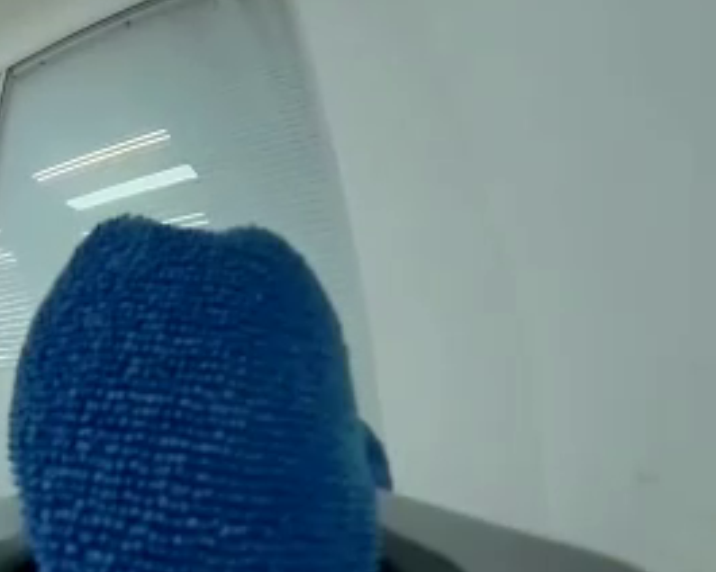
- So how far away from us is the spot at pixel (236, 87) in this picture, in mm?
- The range from the camera to the spot at pixel (236, 87) is 930mm.
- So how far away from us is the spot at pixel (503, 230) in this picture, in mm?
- The range from the camera to the spot at pixel (503, 230) is 729mm.
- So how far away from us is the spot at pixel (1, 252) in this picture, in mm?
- The range from the camera to the spot at pixel (1, 252) is 854mm.
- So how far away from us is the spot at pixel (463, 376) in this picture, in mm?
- The range from the camera to the spot at pixel (463, 376) is 737mm.
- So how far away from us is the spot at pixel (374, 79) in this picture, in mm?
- The range from the camera to the spot at pixel (374, 79) is 883mm.
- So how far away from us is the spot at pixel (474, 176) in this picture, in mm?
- The range from the camera to the spot at pixel (474, 176) is 805mm.
